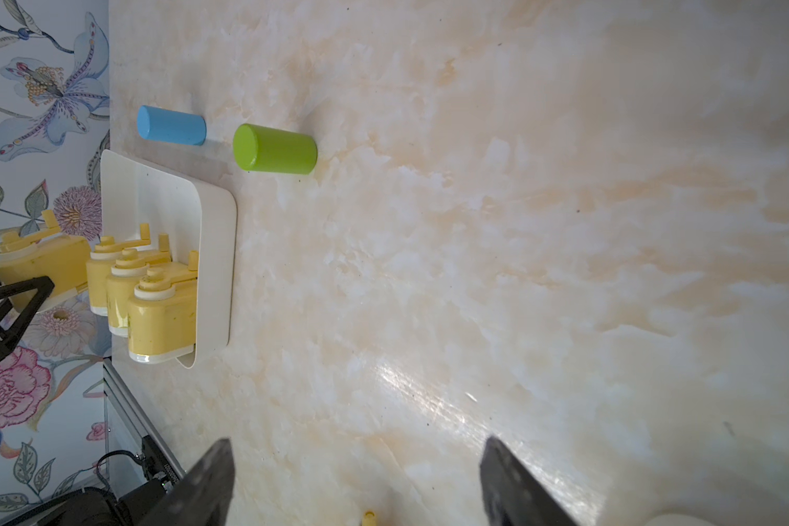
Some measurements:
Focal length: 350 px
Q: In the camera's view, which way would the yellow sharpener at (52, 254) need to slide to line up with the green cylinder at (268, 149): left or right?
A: right
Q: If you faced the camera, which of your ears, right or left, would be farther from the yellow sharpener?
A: left
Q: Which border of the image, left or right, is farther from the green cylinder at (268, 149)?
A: right
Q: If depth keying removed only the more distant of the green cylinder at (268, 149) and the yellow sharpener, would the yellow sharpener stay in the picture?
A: no
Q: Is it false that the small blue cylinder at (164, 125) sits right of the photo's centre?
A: yes
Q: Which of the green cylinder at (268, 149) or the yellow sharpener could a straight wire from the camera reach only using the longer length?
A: the yellow sharpener
